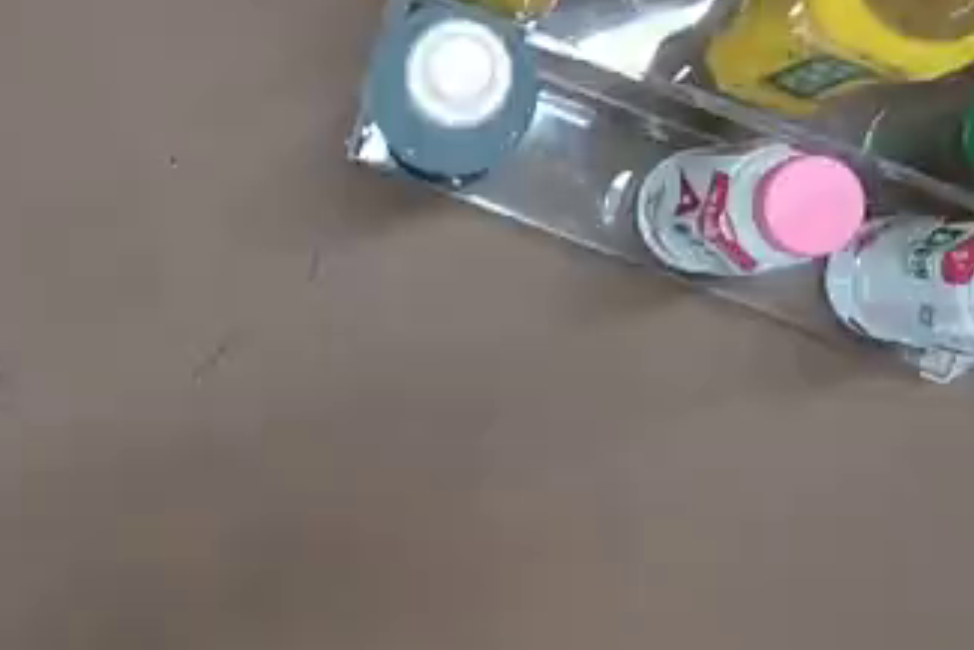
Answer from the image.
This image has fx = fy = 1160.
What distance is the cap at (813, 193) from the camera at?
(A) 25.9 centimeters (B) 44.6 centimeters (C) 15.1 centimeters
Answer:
B
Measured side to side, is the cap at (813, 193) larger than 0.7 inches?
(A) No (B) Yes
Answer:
B
